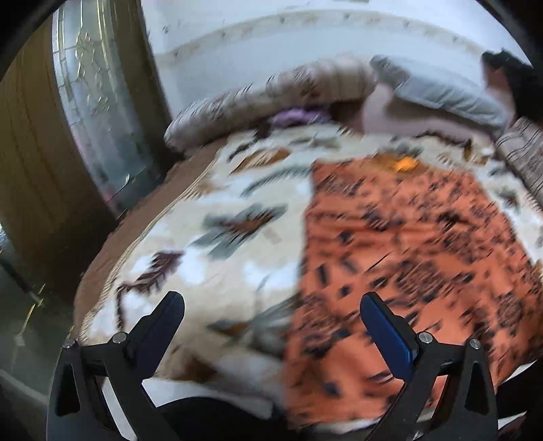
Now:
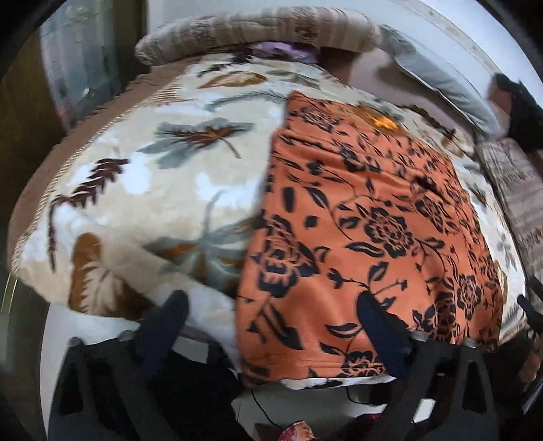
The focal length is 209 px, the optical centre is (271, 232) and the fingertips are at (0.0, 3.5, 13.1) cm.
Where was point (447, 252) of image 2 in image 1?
[480, 280]
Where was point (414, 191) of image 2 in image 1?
[440, 230]
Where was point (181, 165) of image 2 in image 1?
[230, 255]
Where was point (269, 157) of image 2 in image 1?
[303, 238]
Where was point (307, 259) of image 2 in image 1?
[342, 324]
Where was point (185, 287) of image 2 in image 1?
[244, 356]
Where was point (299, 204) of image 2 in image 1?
[333, 278]
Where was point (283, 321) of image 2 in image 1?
[323, 376]
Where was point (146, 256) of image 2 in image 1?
[210, 334]
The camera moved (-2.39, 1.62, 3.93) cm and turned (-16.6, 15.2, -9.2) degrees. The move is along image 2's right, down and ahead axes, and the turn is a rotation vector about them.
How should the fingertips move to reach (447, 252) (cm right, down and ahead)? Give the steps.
Match in image 1: (480, 280)
Lens distortion: too large to triangulate
Depth by eye ≈ 19.0 cm
Right of the camera ≈ 22.0 cm
Down from the camera ≈ 2.4 cm
Offset = (right, down, depth) - fingertips = (22.0, 2.4, 19.0) - (0.0, 3.5, 13.1) = (22.0, -1.1, 5.9) cm
Is that point where the fingertips would close? no
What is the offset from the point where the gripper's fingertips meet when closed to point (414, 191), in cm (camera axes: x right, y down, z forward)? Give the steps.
Match in image 1: (440, 230)
Lens distortion: too large to triangulate
Depth by eye ≈ 25.0 cm
Right of the camera ≈ 21.2 cm
Down from the camera ≈ -6.1 cm
Offset = (right, down, depth) - fingertips = (21.2, -6.1, 25.0) - (0.0, 3.5, 13.1) = (21.2, -9.6, 11.9) cm
Is that point where the fingertips would close? no
